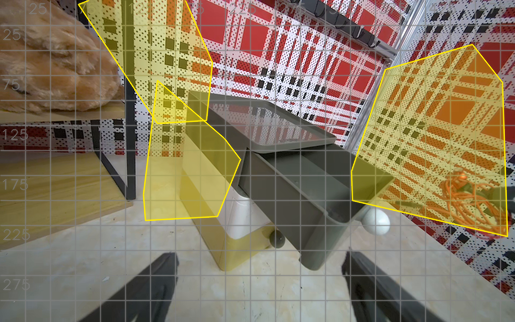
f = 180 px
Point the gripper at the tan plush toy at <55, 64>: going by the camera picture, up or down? up
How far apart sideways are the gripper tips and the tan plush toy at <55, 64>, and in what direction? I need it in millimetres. left by 198 mm
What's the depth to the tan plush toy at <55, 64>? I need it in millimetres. 174 mm
